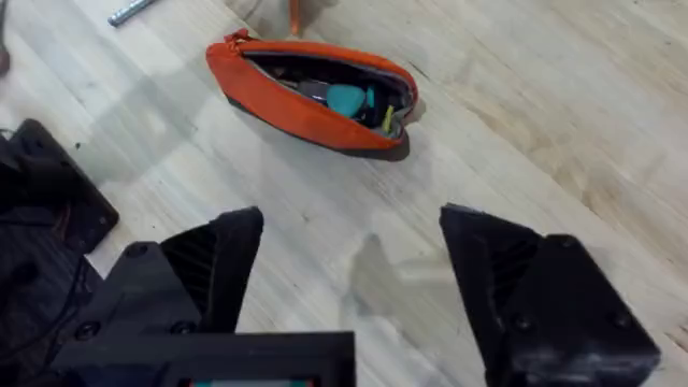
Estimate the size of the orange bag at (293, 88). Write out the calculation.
Actual size ≈ 22.0 cm
Opposite edges: (211, 70), (406, 114)
Apparent size = √((406 - 211)² + (114 - 70)²) = 200 px
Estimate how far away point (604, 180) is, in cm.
39.4
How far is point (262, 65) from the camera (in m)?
0.421
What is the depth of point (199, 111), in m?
0.492
